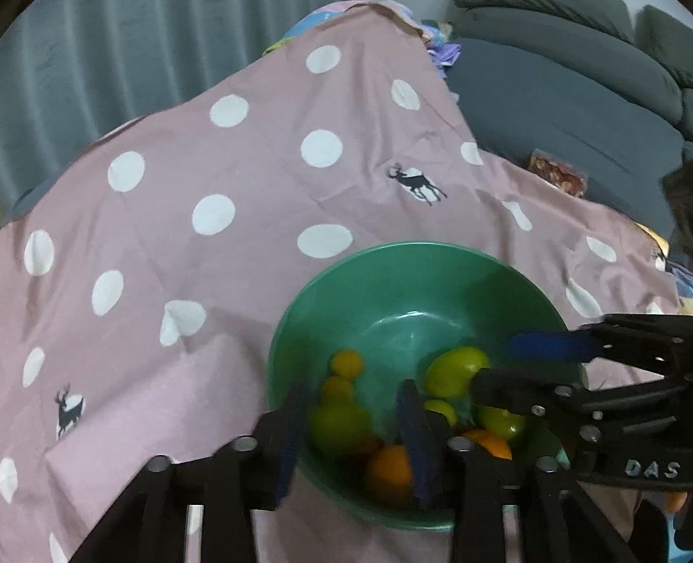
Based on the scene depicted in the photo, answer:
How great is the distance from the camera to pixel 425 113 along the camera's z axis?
0.478 meters

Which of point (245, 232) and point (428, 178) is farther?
point (428, 178)

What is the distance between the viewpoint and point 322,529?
14.2cm

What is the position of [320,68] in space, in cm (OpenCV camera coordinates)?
(-5.0, -39.2, 44.3)

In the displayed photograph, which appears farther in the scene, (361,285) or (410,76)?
(410,76)

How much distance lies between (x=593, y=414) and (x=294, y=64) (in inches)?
24.27

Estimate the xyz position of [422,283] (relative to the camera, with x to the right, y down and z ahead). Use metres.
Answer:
(0.066, 0.001, 0.254)

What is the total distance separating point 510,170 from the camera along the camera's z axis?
0.498 metres

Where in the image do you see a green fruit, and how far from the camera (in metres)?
(454, 371), 0.187 metres

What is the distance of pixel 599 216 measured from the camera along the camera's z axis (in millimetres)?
399

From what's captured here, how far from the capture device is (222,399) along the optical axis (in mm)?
213

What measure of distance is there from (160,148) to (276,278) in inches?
12.65

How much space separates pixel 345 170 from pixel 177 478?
46.1cm

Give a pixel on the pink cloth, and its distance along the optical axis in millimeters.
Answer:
(188,183), 407 millimeters

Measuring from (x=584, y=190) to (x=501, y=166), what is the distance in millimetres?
174

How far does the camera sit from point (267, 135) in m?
0.443

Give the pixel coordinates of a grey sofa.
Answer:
[576, 91]

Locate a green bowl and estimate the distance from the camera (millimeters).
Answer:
(406,270), 249 millimeters

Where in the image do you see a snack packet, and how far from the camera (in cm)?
[559, 174], 42.9 cm

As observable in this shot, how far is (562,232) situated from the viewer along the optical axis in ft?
1.337

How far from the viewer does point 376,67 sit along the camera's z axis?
431 mm

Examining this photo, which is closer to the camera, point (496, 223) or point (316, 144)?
point (496, 223)
